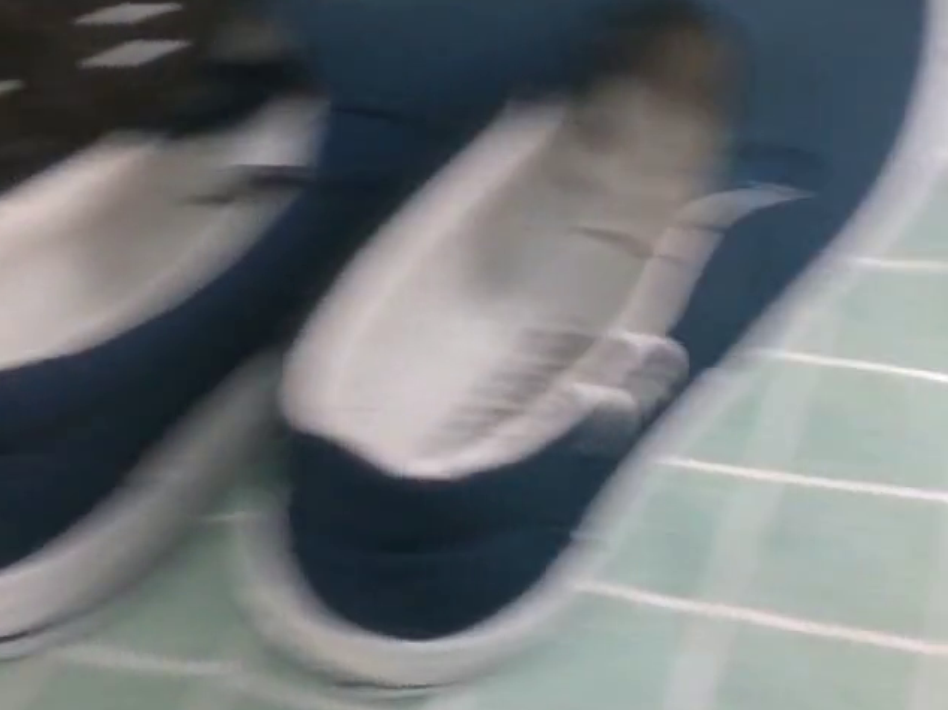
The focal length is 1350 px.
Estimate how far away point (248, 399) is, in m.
0.325
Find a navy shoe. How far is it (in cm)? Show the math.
Pixel: (527, 329)
Edge pixels: (460, 155), (715, 377)
Size in pixels = √((715 - 460)² + (377 - 155)²) = 338 px
Physical size ≈ 7.9 cm
Depth = focal length · physical size / size in pixels = 1350 · 7.9 / 338 = 31.6 cm
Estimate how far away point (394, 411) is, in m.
0.285
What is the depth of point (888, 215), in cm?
41.2
